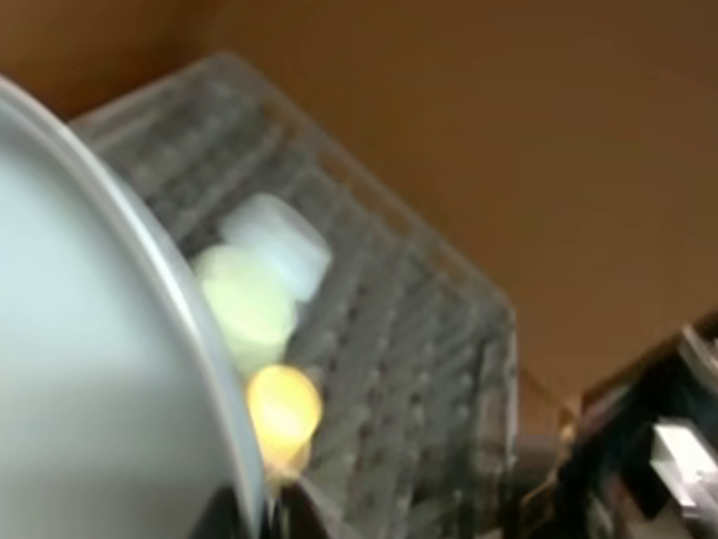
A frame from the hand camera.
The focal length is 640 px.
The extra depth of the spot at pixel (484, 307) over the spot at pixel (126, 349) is seventy-four centimetres.
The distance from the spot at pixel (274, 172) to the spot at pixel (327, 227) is nine centimetres.
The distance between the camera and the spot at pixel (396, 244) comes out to eighty-one centimetres.
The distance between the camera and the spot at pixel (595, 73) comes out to eighty-two centimetres.
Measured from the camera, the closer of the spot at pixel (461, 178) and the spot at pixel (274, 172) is the spot at pixel (274, 172).
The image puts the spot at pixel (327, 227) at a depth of seventy-two centimetres.
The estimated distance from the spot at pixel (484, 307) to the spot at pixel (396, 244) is fifteen centimetres.
